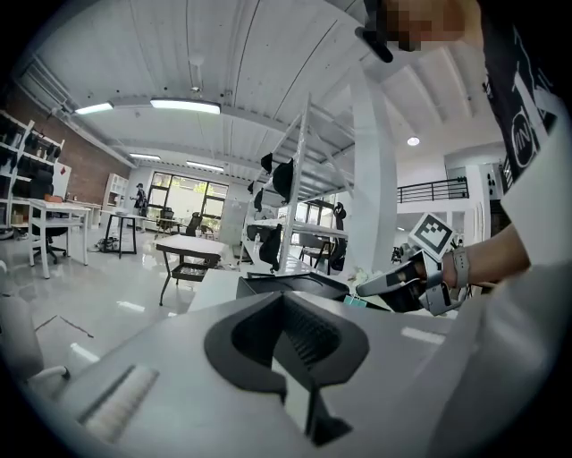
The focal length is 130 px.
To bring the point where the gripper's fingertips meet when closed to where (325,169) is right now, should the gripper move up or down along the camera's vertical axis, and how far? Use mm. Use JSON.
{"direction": "up", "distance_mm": 469}

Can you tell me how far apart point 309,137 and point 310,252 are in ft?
4.56

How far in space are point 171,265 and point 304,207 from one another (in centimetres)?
468.1

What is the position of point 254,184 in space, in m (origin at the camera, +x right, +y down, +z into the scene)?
(-0.527, -0.799, 2.478)

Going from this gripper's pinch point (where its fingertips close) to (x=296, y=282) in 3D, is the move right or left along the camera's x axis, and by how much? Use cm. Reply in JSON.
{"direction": "right", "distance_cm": 3.0}

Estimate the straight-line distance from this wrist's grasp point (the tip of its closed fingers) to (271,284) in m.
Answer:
0.20

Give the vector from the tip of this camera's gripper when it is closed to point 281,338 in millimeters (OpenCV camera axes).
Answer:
(-8, 98, 42)

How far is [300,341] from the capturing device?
0.08 m

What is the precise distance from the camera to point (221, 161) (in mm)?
3491

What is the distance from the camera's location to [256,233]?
109.84 inches

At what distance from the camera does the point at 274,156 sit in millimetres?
1577

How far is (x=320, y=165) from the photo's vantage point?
881 mm

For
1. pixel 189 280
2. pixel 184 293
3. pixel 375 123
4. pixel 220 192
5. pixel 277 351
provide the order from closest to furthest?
pixel 277 351 < pixel 375 123 < pixel 189 280 < pixel 184 293 < pixel 220 192

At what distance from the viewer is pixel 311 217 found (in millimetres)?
5461

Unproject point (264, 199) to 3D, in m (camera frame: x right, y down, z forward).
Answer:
(-0.295, -0.457, 2.190)

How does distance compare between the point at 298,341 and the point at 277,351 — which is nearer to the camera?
the point at 298,341

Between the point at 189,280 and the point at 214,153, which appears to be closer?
the point at 189,280

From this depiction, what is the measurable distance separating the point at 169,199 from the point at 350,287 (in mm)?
5322

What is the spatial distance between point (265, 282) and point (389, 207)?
85.9 centimetres

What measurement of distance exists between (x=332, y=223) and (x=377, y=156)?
17.134 ft

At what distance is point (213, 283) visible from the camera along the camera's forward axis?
0.38m

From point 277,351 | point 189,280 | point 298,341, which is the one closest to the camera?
point 298,341

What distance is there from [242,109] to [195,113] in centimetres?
99.3

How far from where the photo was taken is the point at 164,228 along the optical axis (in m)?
3.44

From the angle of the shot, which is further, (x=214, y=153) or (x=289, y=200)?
(x=214, y=153)

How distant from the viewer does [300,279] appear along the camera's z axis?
1.193 feet

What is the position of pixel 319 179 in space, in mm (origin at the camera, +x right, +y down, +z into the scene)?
(327, -412, 1114)
